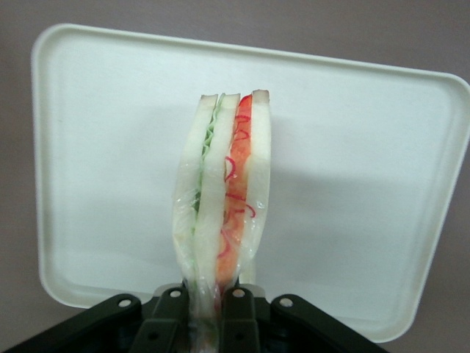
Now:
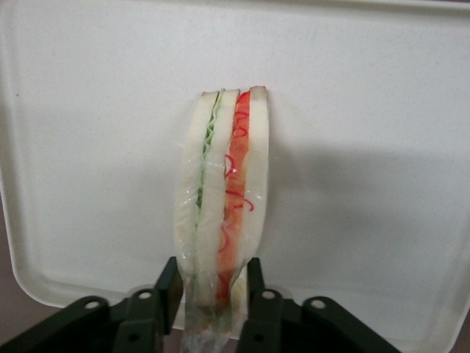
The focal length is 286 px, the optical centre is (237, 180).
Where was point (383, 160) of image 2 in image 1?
[357, 176]
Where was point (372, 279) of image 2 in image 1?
[351, 271]
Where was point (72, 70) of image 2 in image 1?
[111, 102]
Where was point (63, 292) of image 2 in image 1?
[85, 294]
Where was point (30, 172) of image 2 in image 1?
[64, 186]
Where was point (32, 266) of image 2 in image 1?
[58, 271]
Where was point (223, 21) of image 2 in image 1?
[238, 70]
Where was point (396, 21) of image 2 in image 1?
[364, 76]
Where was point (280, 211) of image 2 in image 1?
[279, 217]
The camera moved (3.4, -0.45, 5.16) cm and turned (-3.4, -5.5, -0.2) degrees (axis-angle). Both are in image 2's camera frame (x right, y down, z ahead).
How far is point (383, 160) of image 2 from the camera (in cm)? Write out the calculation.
In image 1: (357, 176)
Lens distortion: small
Corrected for the turn = (357, 176) rotated by (3.4, 5.5, 0.2) degrees = (391, 159)
Parallax in x = 391 − 383 = 8 px, too small to triangulate
Estimated depth ≈ 20.3 cm
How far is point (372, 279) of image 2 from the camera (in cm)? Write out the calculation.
In image 1: (351, 271)
Lens distortion: small
Corrected for the turn = (351, 271) rotated by (3.4, 5.5, 0.2) degrees = (382, 257)
Parallax in y = 257 − 279 = -22 px
Pixels from centre = 257 − 180 = 77 px
Depth = (focal length × move down − pixels from centre × move ahead) / parallax = (286 × (-0.45) − 77 × 5.16) / (-22) = (-128.7 − 397.32) / (-22) = -526.02 / (-22) = 23.9 cm
